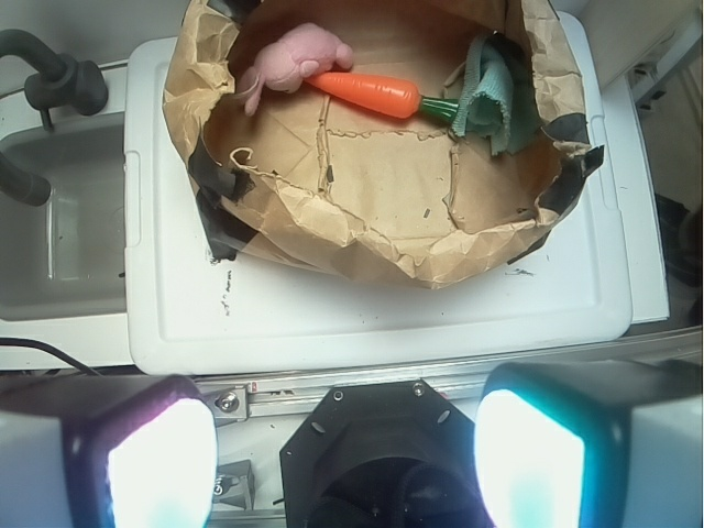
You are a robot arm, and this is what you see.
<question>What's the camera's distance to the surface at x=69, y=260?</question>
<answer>313 millimeters.</answer>
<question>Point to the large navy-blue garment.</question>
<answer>Not in frame.</answer>
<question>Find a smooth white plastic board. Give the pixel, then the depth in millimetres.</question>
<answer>x=363, y=319, 285 millimeters</answer>
